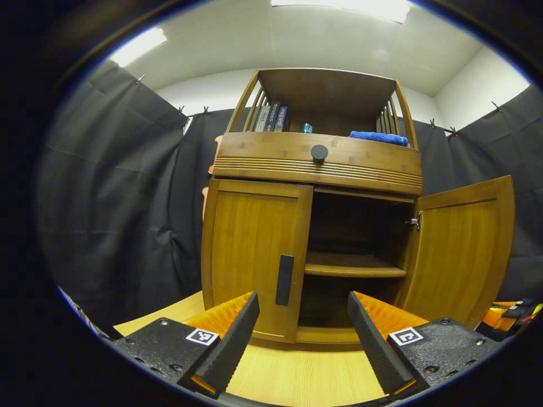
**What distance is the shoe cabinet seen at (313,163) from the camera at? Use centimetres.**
40.4 centimetres

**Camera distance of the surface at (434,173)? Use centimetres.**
69.9 centimetres

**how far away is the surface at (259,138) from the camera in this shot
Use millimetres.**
453 millimetres

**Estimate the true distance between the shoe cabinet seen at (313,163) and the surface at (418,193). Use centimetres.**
27.8 centimetres

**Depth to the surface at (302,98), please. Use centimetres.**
68.7 centimetres

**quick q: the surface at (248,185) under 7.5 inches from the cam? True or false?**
false

